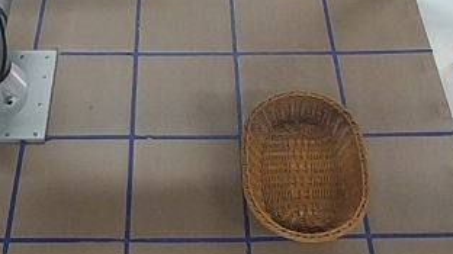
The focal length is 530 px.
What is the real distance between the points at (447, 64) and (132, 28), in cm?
81.6
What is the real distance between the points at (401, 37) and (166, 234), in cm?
77.5
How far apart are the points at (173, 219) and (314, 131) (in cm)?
36.8
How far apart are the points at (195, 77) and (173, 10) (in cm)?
22.6
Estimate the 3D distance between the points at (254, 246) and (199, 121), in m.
0.315
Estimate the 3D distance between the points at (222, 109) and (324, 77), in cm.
25.9
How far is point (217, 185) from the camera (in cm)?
112.2
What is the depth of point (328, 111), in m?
1.147
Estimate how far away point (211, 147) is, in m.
1.165
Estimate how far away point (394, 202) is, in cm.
109.5
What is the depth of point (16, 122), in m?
1.188
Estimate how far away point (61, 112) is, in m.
1.220
